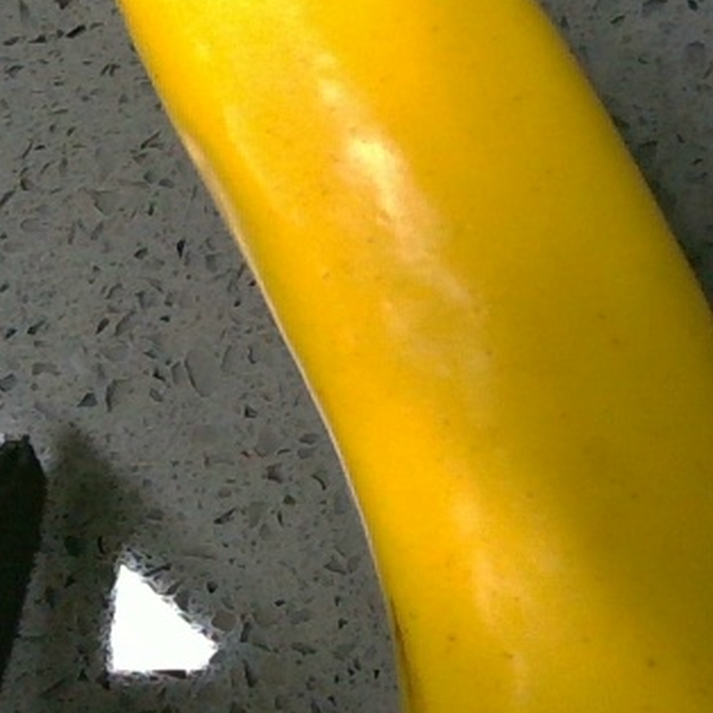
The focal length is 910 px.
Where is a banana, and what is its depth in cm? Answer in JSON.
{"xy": [496, 321], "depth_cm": 7.3}
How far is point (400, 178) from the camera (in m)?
0.07
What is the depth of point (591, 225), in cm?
7.5
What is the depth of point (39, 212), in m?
0.12
